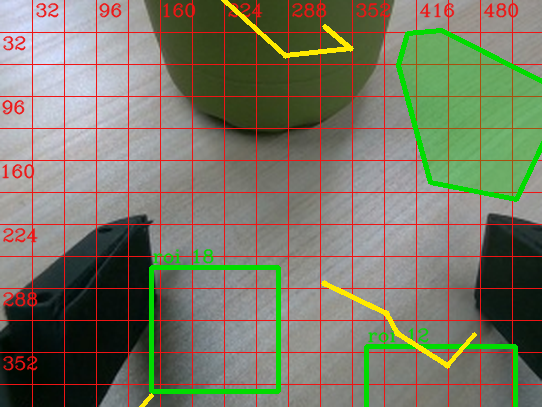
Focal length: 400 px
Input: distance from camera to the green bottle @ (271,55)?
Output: roughly 3.8 in
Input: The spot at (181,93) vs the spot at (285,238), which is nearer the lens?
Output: the spot at (285,238)
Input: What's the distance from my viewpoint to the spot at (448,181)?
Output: roughly 4.7 in
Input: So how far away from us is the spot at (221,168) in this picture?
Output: roughly 4.8 in
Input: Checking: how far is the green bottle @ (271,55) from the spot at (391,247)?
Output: roughly 2.4 in
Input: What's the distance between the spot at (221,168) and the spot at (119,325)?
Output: roughly 2.4 in
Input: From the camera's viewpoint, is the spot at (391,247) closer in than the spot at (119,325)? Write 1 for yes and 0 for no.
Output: 0
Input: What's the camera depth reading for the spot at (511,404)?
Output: roughly 3.5 in
